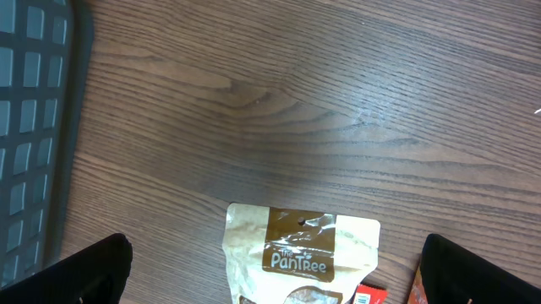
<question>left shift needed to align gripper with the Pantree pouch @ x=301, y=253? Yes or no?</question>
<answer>No.</answer>
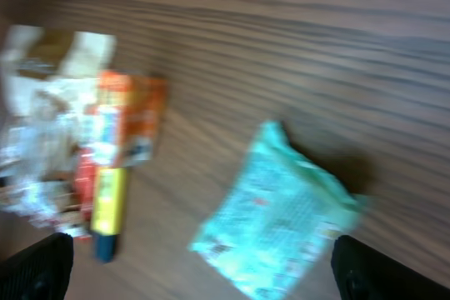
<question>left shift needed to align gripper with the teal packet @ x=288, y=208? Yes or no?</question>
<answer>No.</answer>
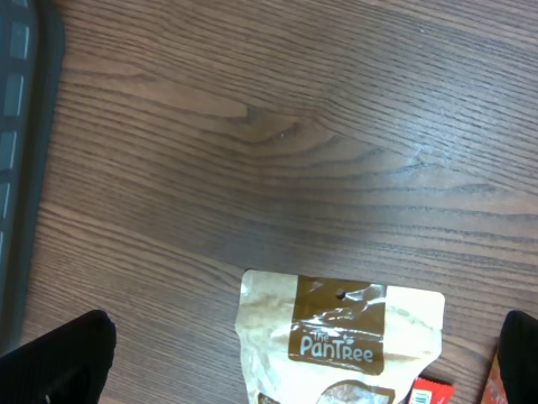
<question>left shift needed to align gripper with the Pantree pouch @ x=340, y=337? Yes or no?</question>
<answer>No.</answer>
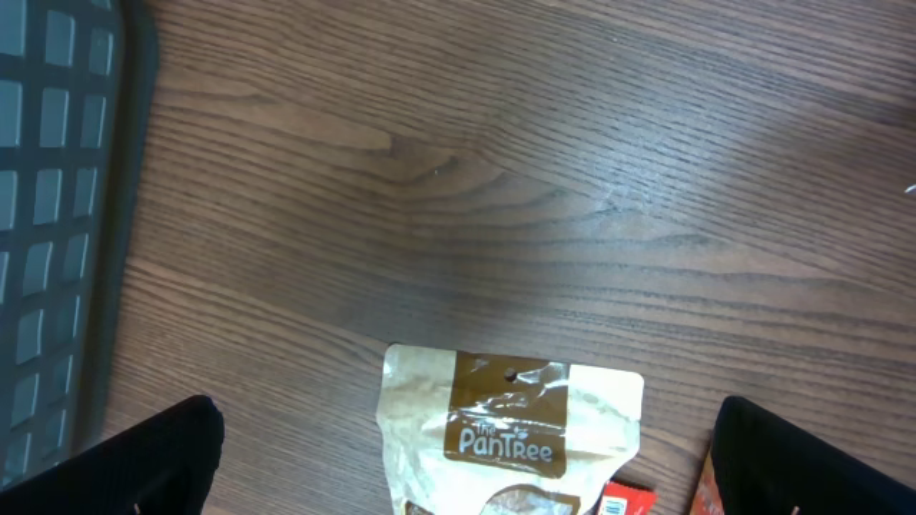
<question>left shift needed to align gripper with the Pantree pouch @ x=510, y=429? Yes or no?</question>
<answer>No.</answer>
